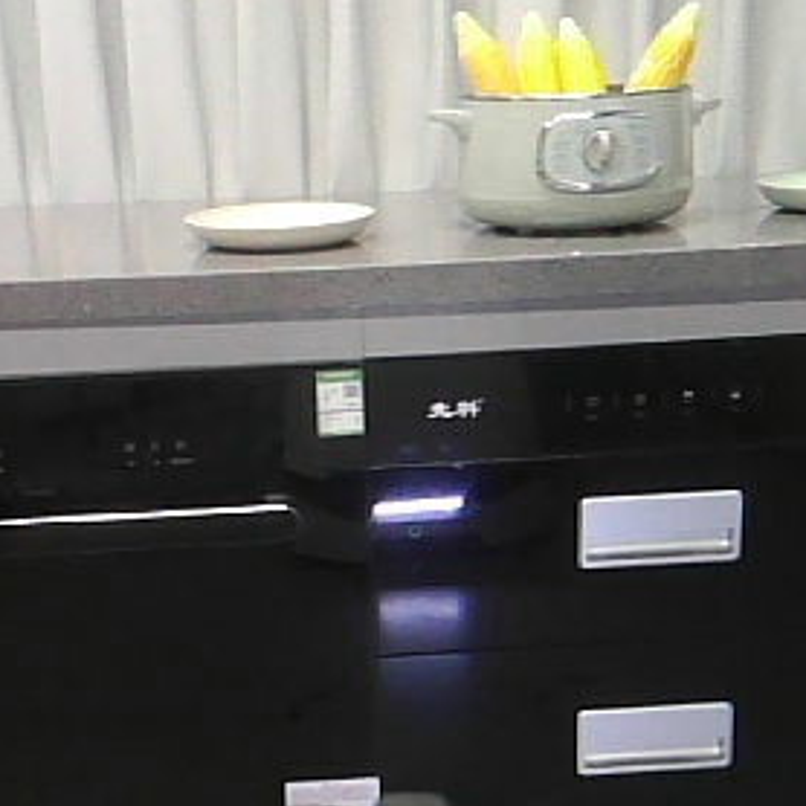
Prompt: narrower than 0.2 m, the pot?
Response: yes

Prompt: Can u tell how long the pot is
Response: 0.23 m

